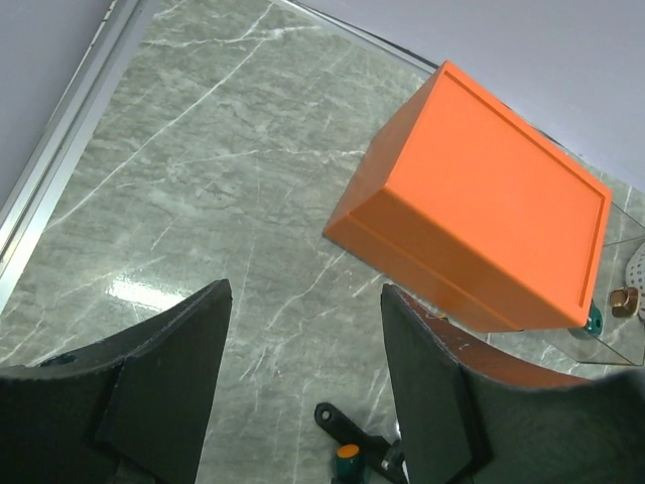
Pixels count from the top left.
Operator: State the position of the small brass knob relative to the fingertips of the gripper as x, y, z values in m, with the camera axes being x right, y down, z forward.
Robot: (0.342, 0.041, 0.280)
